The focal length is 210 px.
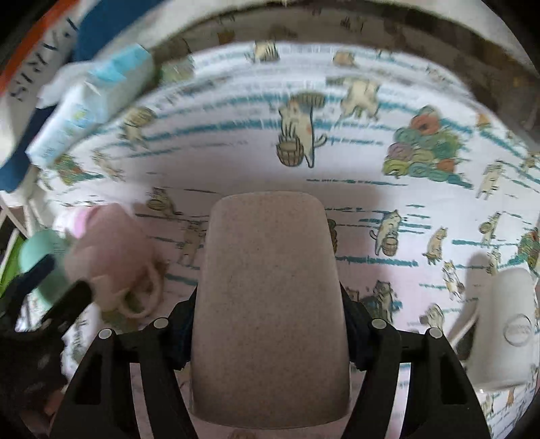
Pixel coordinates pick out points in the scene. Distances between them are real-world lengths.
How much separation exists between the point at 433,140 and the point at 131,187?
0.938ft

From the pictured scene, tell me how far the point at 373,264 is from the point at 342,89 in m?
0.157

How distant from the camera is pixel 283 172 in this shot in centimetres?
15.1

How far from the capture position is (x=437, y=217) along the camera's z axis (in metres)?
0.158

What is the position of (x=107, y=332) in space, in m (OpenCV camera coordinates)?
(-0.071, 0.046, 0.061)

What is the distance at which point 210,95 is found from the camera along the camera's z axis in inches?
4.40

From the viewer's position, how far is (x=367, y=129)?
11.4cm

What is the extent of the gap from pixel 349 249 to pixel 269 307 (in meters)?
0.142

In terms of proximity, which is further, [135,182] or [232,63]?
[135,182]

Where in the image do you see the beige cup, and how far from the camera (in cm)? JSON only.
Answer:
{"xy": [270, 304], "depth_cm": 7.8}

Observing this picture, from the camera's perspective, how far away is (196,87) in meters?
0.121

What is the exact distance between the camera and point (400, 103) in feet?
0.307

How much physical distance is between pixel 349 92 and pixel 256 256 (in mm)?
108

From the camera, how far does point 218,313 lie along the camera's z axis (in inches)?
2.99

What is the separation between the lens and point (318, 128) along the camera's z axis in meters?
0.120

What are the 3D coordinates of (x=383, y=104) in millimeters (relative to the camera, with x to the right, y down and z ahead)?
(70, -77, 97)

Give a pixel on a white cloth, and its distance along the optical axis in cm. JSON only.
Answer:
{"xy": [236, 152], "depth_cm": 14.2}

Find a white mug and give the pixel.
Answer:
[506,331]

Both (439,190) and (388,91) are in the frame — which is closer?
(388,91)
